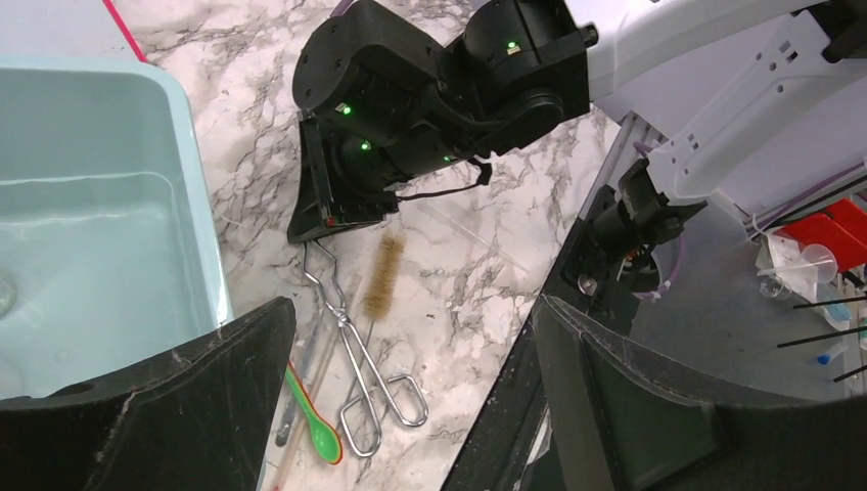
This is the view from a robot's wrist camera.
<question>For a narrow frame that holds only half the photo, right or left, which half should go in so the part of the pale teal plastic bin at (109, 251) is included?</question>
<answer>left</answer>
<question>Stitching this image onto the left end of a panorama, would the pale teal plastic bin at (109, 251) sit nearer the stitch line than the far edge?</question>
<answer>no</answer>
